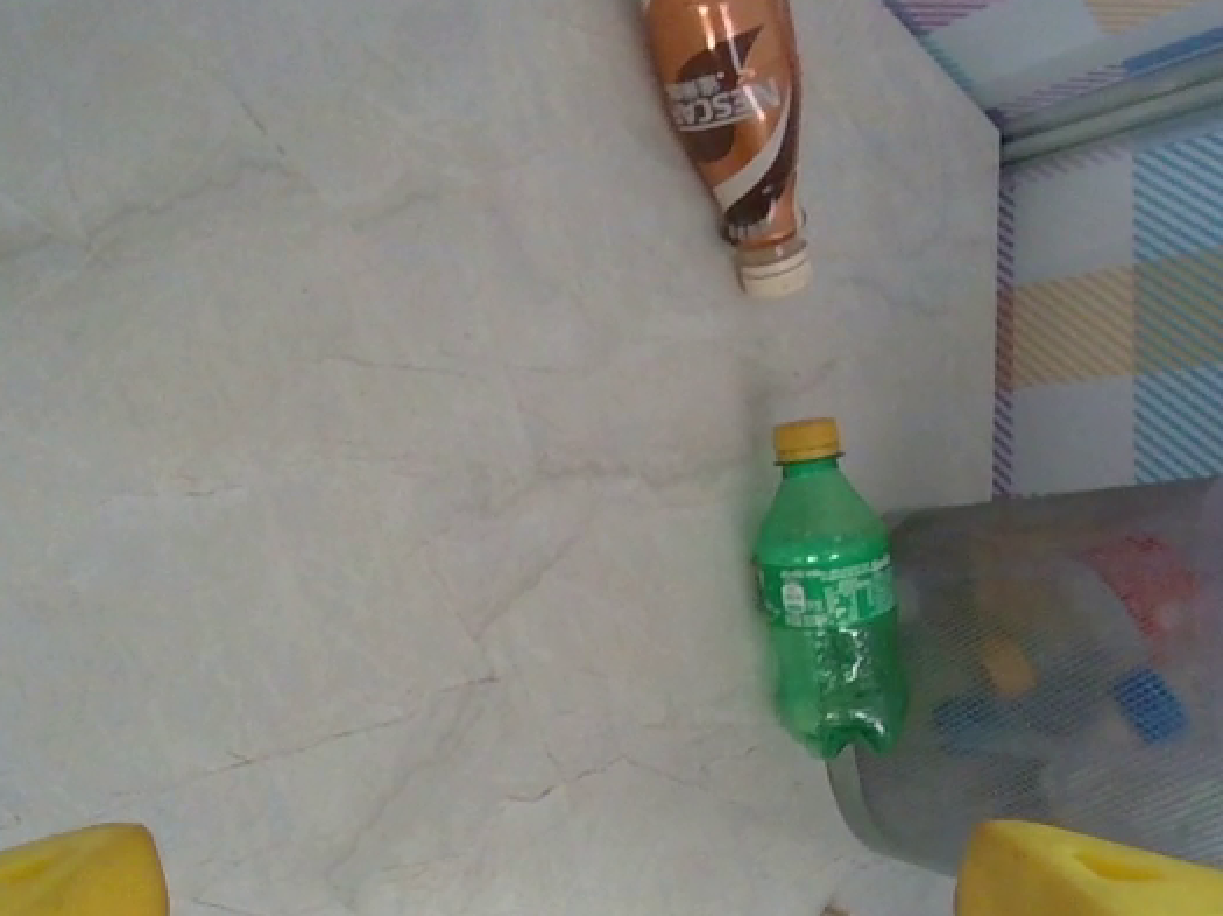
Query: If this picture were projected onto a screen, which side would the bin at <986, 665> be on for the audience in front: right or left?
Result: Right
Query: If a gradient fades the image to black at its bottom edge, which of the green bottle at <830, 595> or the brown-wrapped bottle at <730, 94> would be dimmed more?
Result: The green bottle
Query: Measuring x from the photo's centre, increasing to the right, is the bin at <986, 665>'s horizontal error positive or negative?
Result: Positive
